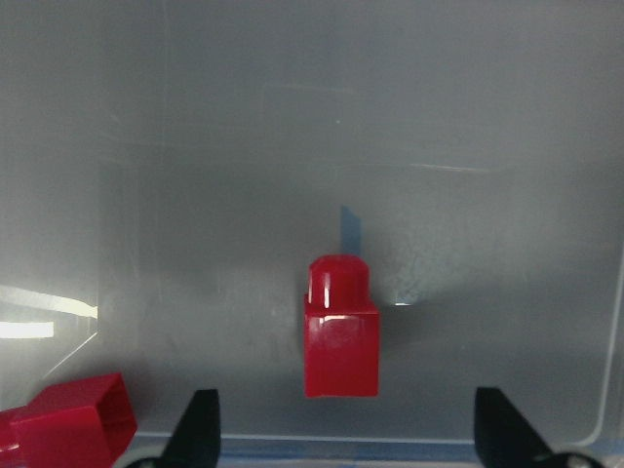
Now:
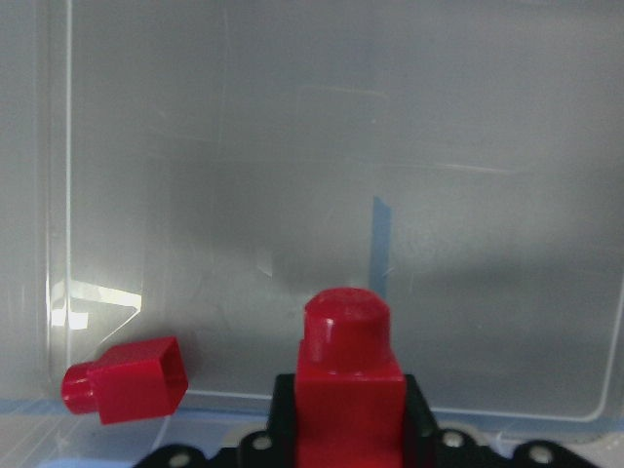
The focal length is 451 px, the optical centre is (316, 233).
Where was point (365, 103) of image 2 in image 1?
[326, 101]
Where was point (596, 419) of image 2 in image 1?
[593, 442]
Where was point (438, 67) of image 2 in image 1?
[407, 59]
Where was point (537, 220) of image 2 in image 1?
[522, 226]
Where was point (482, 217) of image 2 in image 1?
[461, 225]
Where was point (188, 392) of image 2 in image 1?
[138, 435]
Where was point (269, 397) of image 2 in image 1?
[231, 436]
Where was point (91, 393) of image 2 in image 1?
[16, 448]
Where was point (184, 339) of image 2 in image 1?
[131, 374]
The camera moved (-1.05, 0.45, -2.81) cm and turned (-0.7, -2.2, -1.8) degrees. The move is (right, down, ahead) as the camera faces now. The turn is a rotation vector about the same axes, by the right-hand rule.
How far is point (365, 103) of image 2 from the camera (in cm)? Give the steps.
Match in image 1: (326, 101)
Lens distortion: small
Corrected for the turn = (326, 101) rotated by (0.7, 2.2, 1.8) degrees = (348, 95)
Shift in x = 348 - 365 = -17 px
Pixels from centre = 348 - 316 = 32 px
Depth = (focal length * move right - pixels from centre * move ahead) / shift = (451 * (-1.05) - 32 * (-2.81)) / (-17) = (-473.55 - (-89.92)) / (-17) = -383.63 / (-17) = 22.6 cm
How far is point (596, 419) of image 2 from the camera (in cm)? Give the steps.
Match in image 1: (593, 442)
Lens distortion: small
Corrected for the turn = (593, 442) rotated by (0.7, 2.2, 1.8) degrees = (609, 449)
Shift in y = 449 - 419 = 30 px
Pixels from centre = 449 - 233 = 216 px
Depth = (focal length * move down - pixels from centre * move ahead) / shift = (451 * 0.45 - 216 * (-2.81)) / 30 = (202.95 - (-606.96)) / 30 = 809.91 / 30 = 27.0 cm
